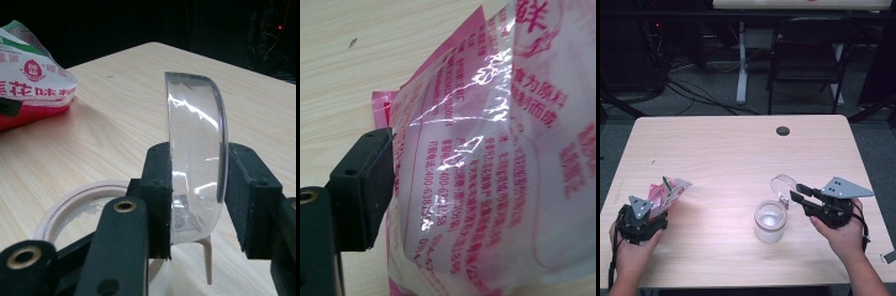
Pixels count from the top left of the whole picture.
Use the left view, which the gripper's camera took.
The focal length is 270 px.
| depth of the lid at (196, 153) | 9 centimetres |
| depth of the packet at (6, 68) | 34 centimetres |
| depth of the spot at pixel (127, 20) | 149 centimetres |
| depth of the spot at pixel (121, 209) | 7 centimetres |
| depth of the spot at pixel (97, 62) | 64 centimetres |
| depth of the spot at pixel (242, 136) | 37 centimetres |
